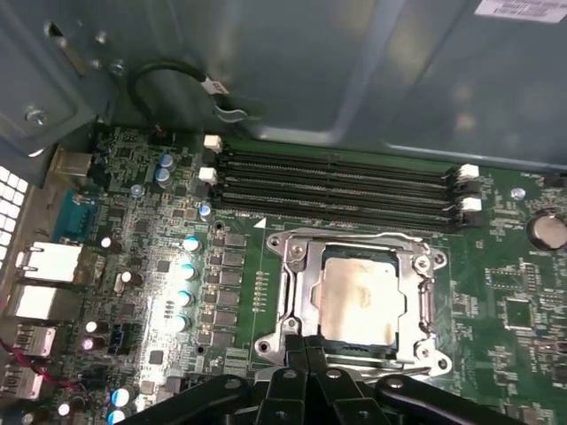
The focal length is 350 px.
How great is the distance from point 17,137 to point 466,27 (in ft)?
0.594

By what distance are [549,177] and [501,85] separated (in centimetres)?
9.7

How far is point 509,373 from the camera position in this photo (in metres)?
0.184

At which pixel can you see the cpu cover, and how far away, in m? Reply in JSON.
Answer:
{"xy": [354, 242], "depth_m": 0.198}

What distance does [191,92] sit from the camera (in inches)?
7.13

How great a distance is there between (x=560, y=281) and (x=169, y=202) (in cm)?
23.0

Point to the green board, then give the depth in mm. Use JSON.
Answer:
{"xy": [496, 310], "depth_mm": 193}

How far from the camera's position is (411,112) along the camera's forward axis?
18.0 centimetres

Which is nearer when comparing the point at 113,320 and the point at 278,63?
the point at 278,63

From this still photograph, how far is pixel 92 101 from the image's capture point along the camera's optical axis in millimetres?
158

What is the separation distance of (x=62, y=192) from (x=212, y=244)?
0.270 feet

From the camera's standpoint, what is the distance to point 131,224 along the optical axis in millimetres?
196

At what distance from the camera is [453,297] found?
194mm

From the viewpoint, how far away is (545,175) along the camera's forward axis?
219 millimetres

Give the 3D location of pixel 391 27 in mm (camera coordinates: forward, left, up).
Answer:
(132, -42, 72)

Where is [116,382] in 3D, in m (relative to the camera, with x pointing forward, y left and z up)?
(0.172, 0.082, -0.082)

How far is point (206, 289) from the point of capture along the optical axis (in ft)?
0.615

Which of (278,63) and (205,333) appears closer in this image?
(278,63)

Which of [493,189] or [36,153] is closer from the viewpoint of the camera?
[36,153]
